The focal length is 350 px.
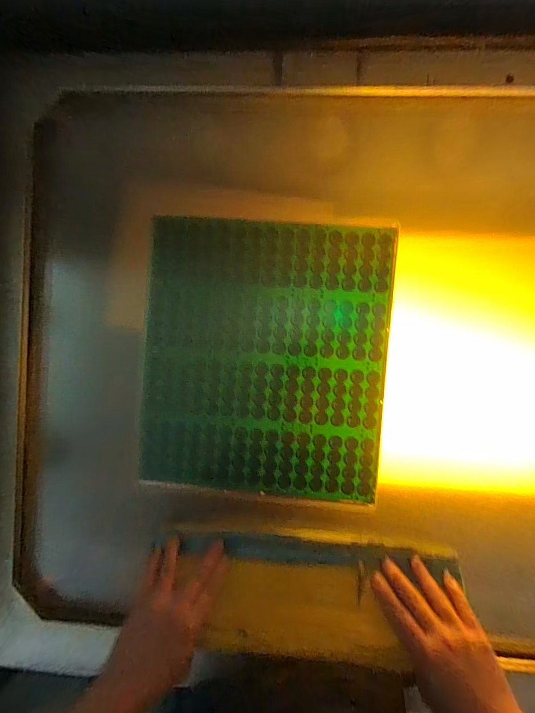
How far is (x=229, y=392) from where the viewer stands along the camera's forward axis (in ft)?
1.63

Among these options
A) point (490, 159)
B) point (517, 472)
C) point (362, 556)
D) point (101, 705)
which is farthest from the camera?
point (517, 472)

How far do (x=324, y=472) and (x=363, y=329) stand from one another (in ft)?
0.67

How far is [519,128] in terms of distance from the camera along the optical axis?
558mm

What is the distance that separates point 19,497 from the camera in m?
0.51

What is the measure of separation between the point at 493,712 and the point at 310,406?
35.4cm

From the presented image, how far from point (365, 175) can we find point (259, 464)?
0.56 meters

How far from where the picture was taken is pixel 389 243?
470mm

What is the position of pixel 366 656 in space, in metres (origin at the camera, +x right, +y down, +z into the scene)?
(0.113, 0.341, 0.401)

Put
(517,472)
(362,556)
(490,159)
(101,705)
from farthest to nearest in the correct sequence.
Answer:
(517,472) → (490,159) → (362,556) → (101,705)

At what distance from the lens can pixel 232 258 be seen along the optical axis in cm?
49.1

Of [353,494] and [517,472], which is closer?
[353,494]

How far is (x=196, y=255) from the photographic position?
493 mm

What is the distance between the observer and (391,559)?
0.46 metres

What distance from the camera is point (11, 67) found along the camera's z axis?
21.07 inches

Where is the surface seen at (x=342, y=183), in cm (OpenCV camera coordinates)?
(14.6, -33.8, 68.9)

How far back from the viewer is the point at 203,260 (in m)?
0.49

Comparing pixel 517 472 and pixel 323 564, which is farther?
pixel 517 472

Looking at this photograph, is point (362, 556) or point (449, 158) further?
point (449, 158)

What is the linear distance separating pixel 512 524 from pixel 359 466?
582mm

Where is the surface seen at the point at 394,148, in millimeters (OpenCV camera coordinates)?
(230, -377, 641)

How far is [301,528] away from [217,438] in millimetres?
169

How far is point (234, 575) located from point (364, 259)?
0.44 m
